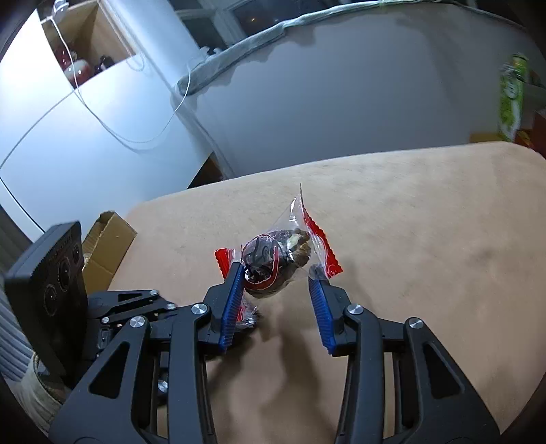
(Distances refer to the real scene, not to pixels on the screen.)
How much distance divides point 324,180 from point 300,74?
45.6 cm

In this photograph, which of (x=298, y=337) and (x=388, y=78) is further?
(x=388, y=78)

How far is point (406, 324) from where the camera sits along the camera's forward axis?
62 millimetres

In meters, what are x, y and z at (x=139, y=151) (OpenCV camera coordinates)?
(-0.406, -0.195, 0.523)

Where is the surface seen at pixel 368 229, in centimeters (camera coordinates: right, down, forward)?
(7.7, 1.0, 15.7)

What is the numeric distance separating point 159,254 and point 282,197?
0.626ft

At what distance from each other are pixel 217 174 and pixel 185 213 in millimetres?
612

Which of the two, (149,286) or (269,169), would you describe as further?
(269,169)

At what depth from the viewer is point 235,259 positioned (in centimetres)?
13.7

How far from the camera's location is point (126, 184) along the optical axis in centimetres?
48.8

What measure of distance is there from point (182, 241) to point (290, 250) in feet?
0.65

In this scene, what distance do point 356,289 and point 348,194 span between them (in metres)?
0.09

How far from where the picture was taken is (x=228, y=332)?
0.07 m

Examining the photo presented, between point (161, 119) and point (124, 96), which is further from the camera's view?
point (161, 119)

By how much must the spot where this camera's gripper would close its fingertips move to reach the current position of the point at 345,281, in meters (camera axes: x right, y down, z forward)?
(0.051, 0.010, 0.011)

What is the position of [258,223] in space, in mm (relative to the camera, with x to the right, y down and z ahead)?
(-15, 8, 217)

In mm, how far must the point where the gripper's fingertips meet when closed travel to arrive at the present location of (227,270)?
35

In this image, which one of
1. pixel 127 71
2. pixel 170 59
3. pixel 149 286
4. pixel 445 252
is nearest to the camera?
pixel 445 252

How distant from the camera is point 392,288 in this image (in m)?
0.12

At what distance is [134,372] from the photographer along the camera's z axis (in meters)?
0.04

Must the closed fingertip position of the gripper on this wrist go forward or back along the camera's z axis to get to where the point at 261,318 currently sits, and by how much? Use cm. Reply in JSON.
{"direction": "forward", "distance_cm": 1.9}

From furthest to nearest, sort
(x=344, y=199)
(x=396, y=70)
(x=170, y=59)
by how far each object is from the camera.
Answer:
1. (x=170, y=59)
2. (x=396, y=70)
3. (x=344, y=199)

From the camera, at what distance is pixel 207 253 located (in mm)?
221

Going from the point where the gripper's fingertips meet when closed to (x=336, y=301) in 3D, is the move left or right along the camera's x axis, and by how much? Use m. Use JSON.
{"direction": "right", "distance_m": 0.027}

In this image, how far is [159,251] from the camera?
0.885ft

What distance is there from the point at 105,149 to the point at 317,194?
0.57 meters

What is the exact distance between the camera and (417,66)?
356 millimetres
